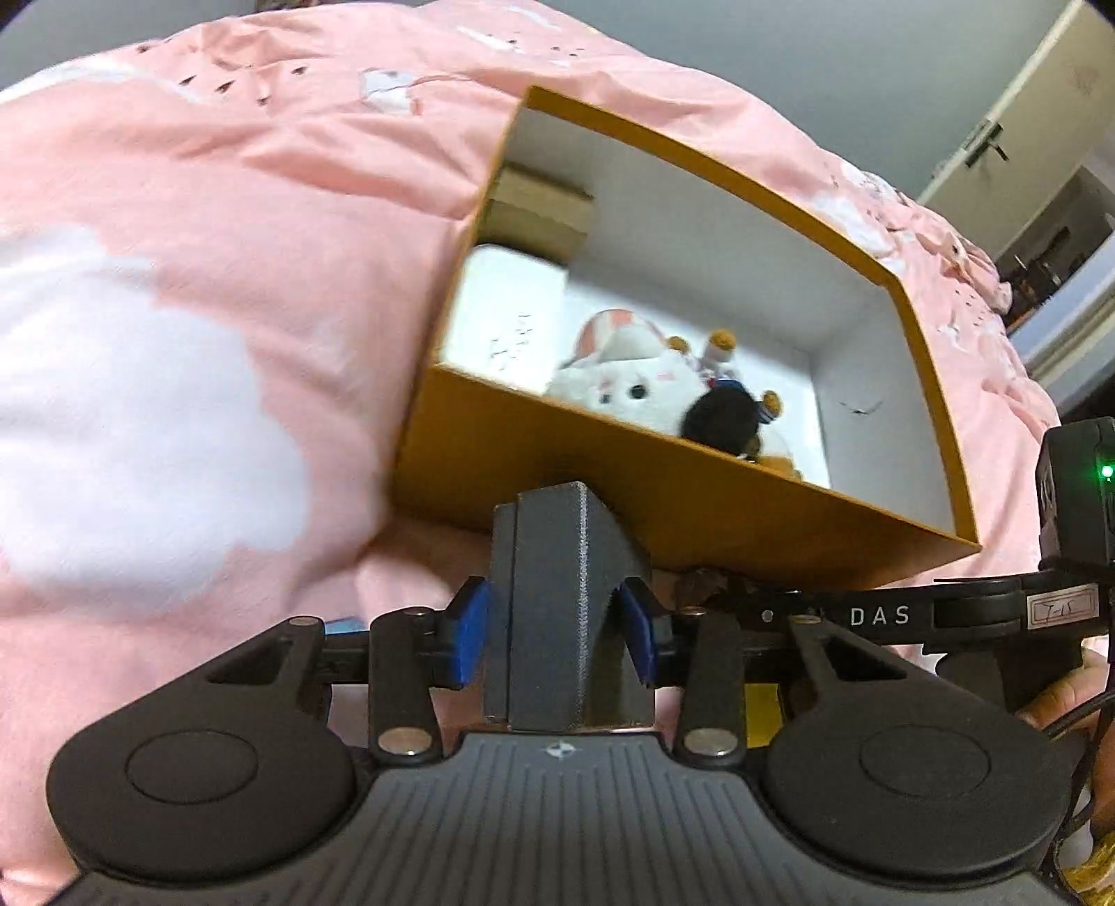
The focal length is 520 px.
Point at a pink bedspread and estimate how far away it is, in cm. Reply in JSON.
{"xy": [174, 313], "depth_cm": 10.7}
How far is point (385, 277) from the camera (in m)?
0.187
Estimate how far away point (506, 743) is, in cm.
6.2
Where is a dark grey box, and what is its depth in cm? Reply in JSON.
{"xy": [557, 599], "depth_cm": 12.6}
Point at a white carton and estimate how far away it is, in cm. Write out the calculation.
Pixel: (505, 313)
Endpoints: (454, 301), (557, 332)
Apparent size = √((557 - 454)² + (332 - 301)²) = 108 px
Actual size ≈ 5.2 cm
Distance from the camera = focal length × actual size / apparent size = 520 × 5.2 / 108 = 25.0 cm
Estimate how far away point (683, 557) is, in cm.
21.3
